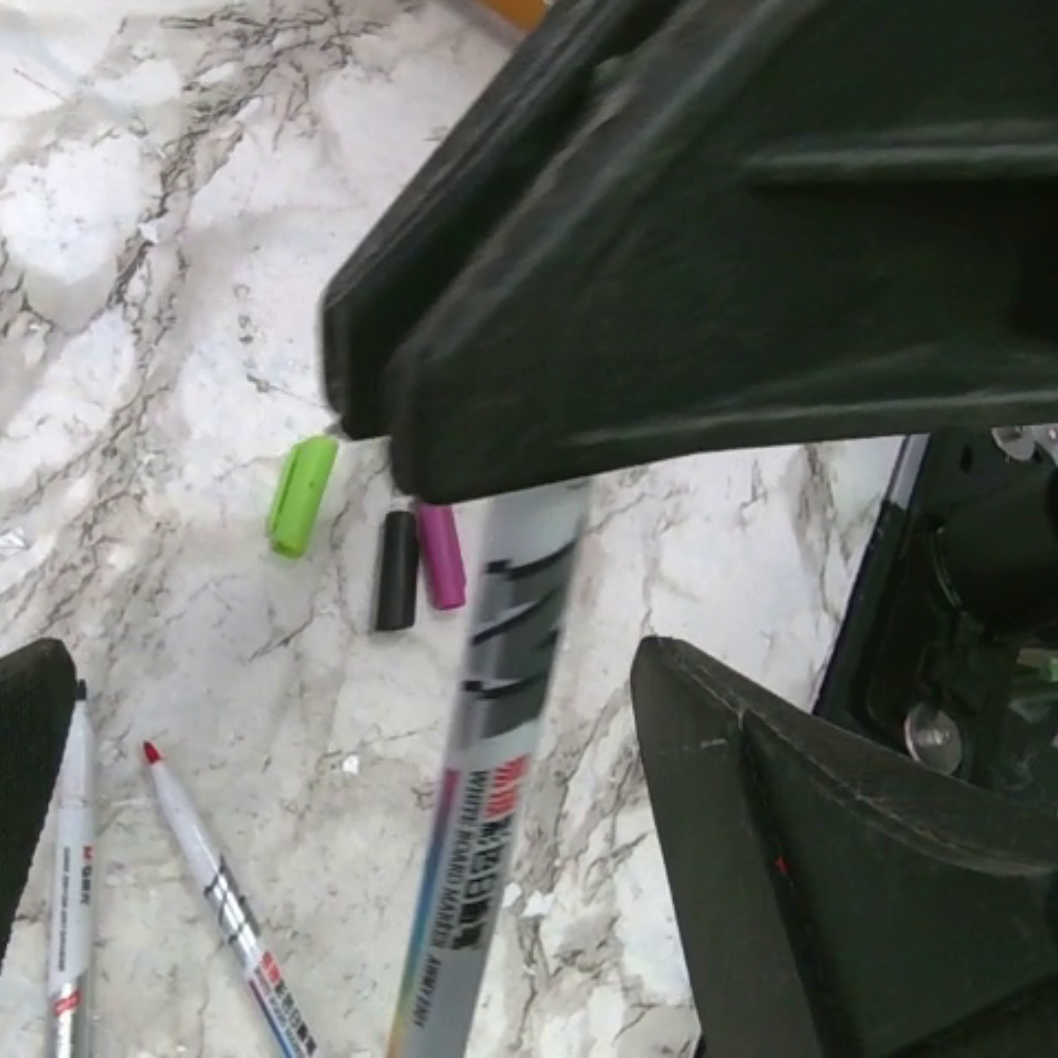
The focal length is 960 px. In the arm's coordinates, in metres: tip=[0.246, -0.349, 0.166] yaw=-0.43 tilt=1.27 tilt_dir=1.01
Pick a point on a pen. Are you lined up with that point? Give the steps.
Pen: pixel (212, 876)
Spot straight below the gripper: (352, 659)
Gap right in the image ≈ 0.010 m (as if seen from straight overhead; perspective puts the point's pixel left of the landing spot)
Gap up in the image ≈ -0.027 m
Image right, in the arm's axes = (cos(yaw), sin(yaw)) = (cos(-0.43), sin(-0.43)) = (0.909, -0.417)
Image up, in the arm's axes = (-sin(yaw), cos(yaw)) = (0.417, 0.909)
Move = gap right × image right + gap up × image up = 0.010 × (0.909, -0.417) + (-0.027) × (0.417, 0.909) = (-0.002, -0.029) m
Target = tip + move = (0.246, -0.349) + (-0.002, -0.029) = (0.244, -0.378) m
Length of the move = √((-0.002)² + (-0.029)²) = 0.029 m
Lined up (within 0.02 m)? 0.029 ≥ 0.02, so no
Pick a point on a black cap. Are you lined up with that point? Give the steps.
Black cap: pixel (400, 549)
Spot straight below the gripper: (352, 659)
Gap right in the image ≈ 0.067 m
Gap up in the image ≈ 0.077 m
Image right, in the arm's axes = (cos(yaw), sin(yaw)) = (cos(-0.43), sin(-0.43)) = (0.909, -0.417)
Image up, in the arm's axes = (-sin(yaw), cos(yaw)) = (0.417, 0.909)
Move = gap right × image right + gap up × image up = 0.067 × (0.909, -0.417) + 0.077 × (0.417, 0.909) = (0.093, 0.042) m
Target = tip + move = (0.246, -0.349) + (0.093, 0.042) = (0.339, -0.307) m
Length of the move = √(0.093² + 0.042²) = 0.102 m
Lined up (within 0.02 m)? 0.102 ≥ 0.02, so no
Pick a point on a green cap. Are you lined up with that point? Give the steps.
Green cap: pixel (316, 452)
Spot straight below the gripper: (352, 659)
Gap right in the image ≈ 0.035 m (as if seen from straight overhead; perspective puts the point's pixel left of the landing spot)
Gap up in the image ≈ 0.105 m
Image right, in the arm's axes = (cos(yaw), sin(yaw)) = (cos(-0.43), sin(-0.43)) = (0.909, -0.417)
Image up, in the arm's axes = (-sin(yaw), cos(yaw)) = (0.417, 0.909)
Move = gap right × image right + gap up × image up = 0.035 × (0.909, -0.417) + 0.105 × (0.417, 0.909) = (0.076, 0.081) m
Target = tip + move = (0.246, -0.349) + (0.076, 0.081) = (0.322, -0.268) m
Length of the move = √(0.076² + 0.081²) = 0.111 m
Lined up (within 0.02 m)? 0.111 ≥ 0.02, so no
